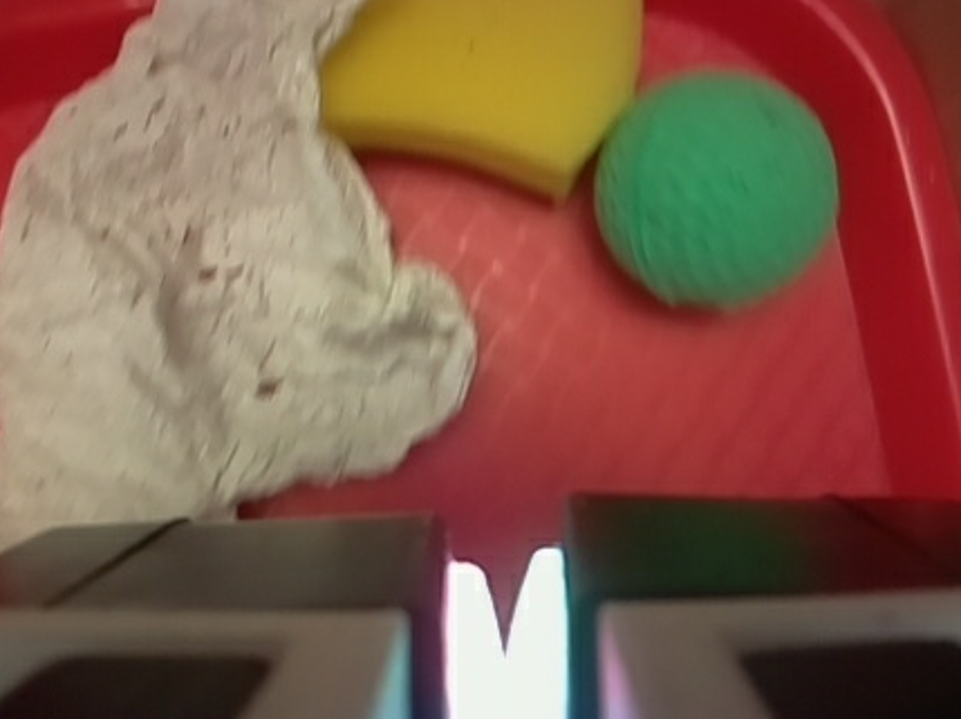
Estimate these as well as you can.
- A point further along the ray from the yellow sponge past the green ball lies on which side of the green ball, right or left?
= right
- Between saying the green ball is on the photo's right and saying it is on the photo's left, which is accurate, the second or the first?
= the first
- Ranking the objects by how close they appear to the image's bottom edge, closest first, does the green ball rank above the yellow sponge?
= yes
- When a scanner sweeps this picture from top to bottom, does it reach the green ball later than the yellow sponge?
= yes
